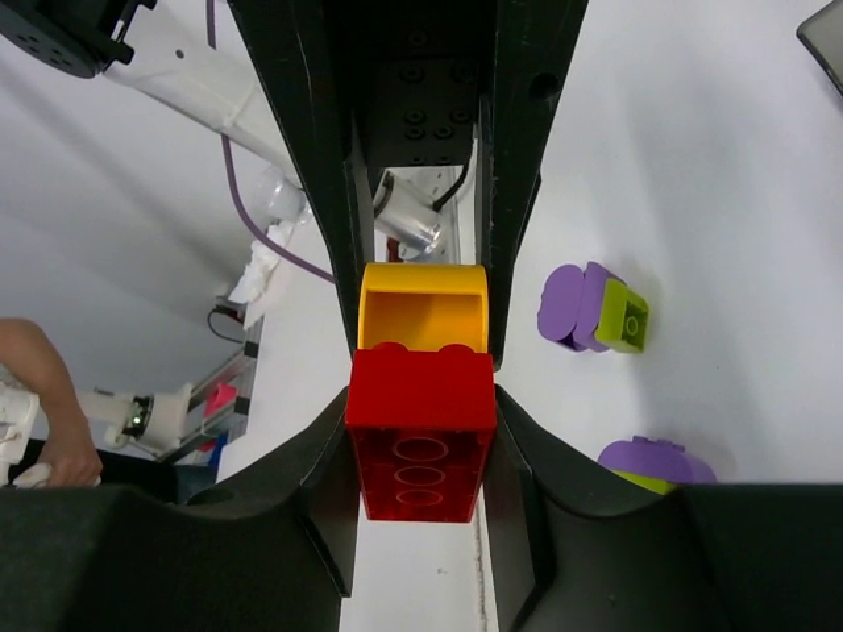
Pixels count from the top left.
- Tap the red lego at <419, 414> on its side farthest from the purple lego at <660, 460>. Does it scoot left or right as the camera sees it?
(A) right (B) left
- (A)
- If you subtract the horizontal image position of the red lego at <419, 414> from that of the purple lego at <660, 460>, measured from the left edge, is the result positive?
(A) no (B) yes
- (B)
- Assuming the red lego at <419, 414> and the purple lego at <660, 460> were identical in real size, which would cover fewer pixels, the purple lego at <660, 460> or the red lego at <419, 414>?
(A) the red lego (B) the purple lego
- (B)
